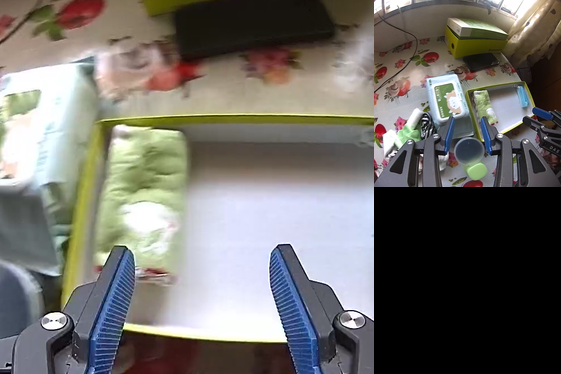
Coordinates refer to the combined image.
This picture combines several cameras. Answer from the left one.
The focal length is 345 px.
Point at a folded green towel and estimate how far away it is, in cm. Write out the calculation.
Pixel: (145, 193)
Edges: (99, 199), (185, 209)
Size in pixels = sqrt((185 - 99)**2 + (209 - 199)**2) = 87 px
True size ~ 6.1 cm
Distance = focal length * true size / size in pixels = 345 * 6.1 / 87 = 24.2 cm
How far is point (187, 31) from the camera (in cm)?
33.4
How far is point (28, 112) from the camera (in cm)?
24.6
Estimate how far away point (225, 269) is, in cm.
23.8
